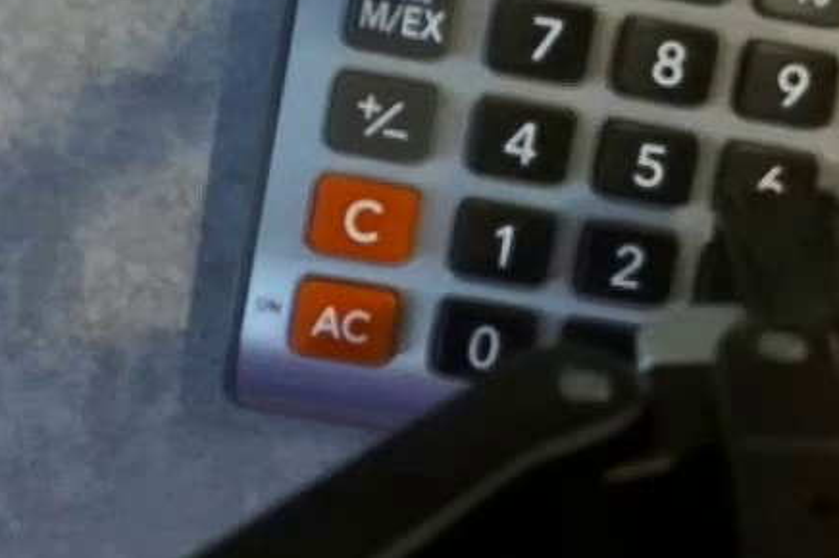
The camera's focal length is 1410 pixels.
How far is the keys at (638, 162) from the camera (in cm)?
20.1
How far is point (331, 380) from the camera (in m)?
0.194
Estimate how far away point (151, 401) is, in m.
0.201
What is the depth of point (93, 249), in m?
0.199
